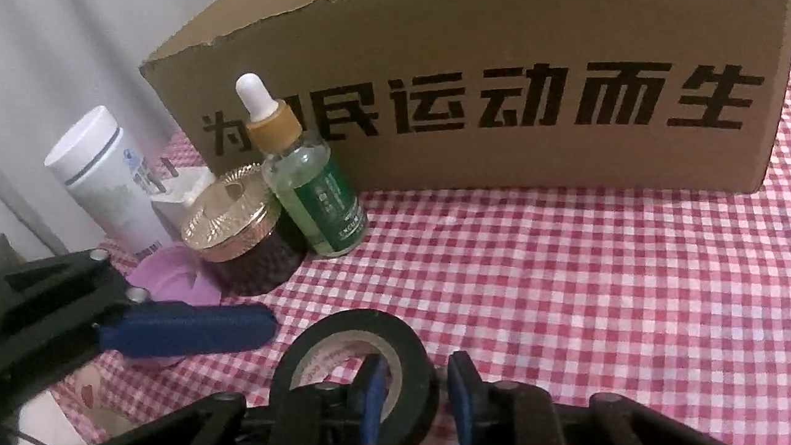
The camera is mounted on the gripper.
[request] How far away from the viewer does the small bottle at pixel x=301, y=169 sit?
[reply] 18.5cm, roughly.
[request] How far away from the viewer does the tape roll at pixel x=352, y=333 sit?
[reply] 15.8cm, roughly.
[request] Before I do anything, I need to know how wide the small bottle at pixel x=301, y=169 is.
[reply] Looks like 3.1cm.
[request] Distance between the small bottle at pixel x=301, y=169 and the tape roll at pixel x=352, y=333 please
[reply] approx 7.5cm
